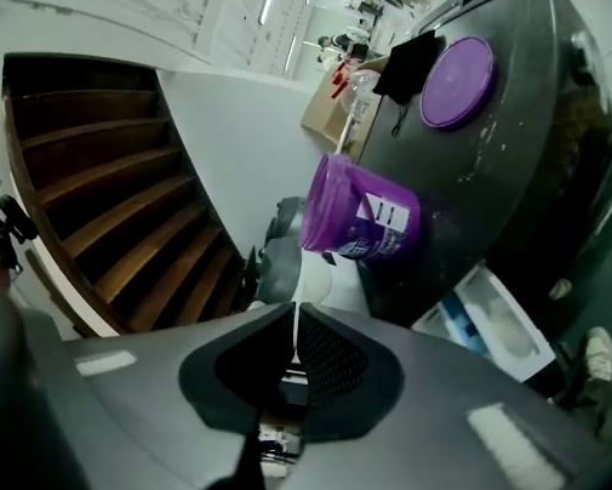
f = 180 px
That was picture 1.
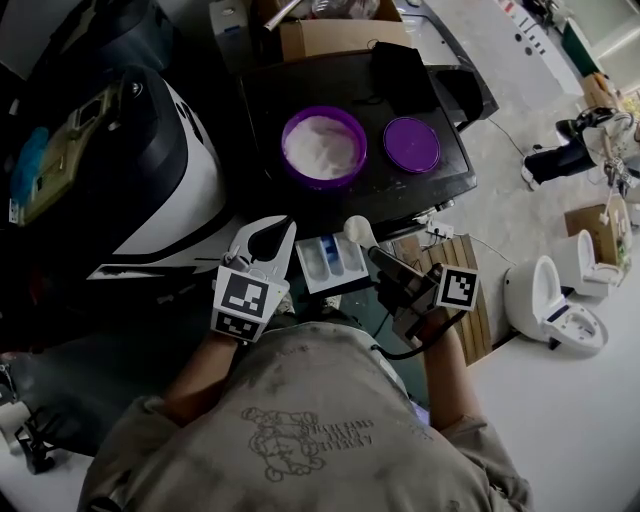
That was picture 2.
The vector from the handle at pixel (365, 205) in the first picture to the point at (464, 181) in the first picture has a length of 5.3 inches.
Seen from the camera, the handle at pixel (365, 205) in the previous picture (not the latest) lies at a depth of 9.1 inches.
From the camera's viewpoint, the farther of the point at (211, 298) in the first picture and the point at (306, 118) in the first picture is the point at (211, 298) in the first picture.
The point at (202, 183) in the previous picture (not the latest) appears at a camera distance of 58.3 inches.
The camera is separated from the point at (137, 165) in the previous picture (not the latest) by 33.7 inches.
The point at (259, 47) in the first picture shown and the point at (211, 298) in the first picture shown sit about 174.5 inches from each other.
